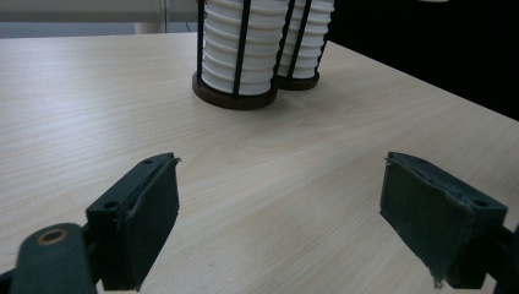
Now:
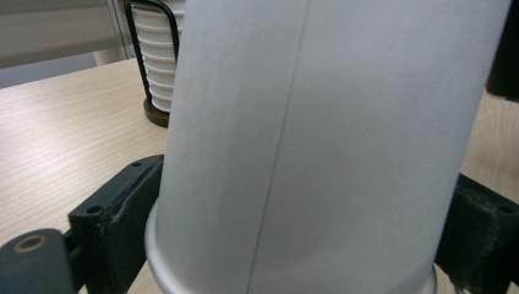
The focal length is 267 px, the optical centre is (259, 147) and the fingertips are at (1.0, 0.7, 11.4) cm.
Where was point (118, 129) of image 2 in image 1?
[163, 96]
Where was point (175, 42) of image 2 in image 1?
[244, 20]
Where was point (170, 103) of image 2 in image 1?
[225, 82]
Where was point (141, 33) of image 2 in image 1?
[209, 5]
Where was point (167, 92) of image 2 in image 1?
[223, 70]
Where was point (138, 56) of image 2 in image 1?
[200, 28]
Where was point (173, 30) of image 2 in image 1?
[245, 7]
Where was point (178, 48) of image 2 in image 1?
[246, 27]
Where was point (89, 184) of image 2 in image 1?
[118, 148]
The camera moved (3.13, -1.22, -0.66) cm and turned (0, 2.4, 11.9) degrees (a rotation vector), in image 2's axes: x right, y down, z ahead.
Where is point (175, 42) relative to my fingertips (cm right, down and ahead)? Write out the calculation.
In image 1: (244, 20)
Lens distortion: small
With the camera's turn undone = (244, 20) rotated by (0, -2.4, -11.9) degrees = (207, 26)
Disparity in x = 207 - 175 = 32 px
Pixels from centre = 207 - 259 = -52 px
Depth = (focal length · move right - pixels from centre · move ahead) / disparity = (267 · 3.13 - (-52) · (-0.66)) / 32 = (835.71 - 34.32) / 32 = 801.39 / 32 = 25.0 cm
Right of the camera = (x - centre x) · depth / focal length = (175 - 259) · 25.0 / 267 = -7.9 cm
Down from the camera = (y - centre y) · depth / focal length = (42 - 147) · 25.0 / 267 = -9.8 cm
From the fingertips = (right, down, depth) - fingertips = (-7.9, -9.8, 25.0) - (1.0, 0.7, 11.4) = (-8.9, -10.5, 13.6) cm
Between the fingers? no
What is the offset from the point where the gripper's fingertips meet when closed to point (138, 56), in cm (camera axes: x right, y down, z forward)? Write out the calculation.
In image 1: (200, 28)
Lens distortion: small
With the camera's turn undone = (200, 28) rotated by (0, -2.4, -11.9) degrees = (165, 43)
Disparity in x = 165 - 138 = 27 px
Pixels from centre = 165 - 259 = -94 px
Depth = (focal length · move right - pixels from centre · move ahead) / disparity = (267 · 3.13 - (-94) · (-0.66)) / 27 = (835.71 - 62.04) / 27 = 773.67 / 27 = 28.7 cm
Right of the camera = (x - centre x) · depth / focal length = (138 - 259) · 28.7 / 267 = -13.0 cm
Down from the camera = (y - centre y) · depth / focal length = (56 - 147) · 28.7 / 267 = -9.8 cm
From the fingertips = (right, down, depth) - fingertips = (-13.0, -9.8, 28.7) - (1.0, 0.7, 11.4) = (-14.0, -10.5, 17.3) cm
Between the fingers? no
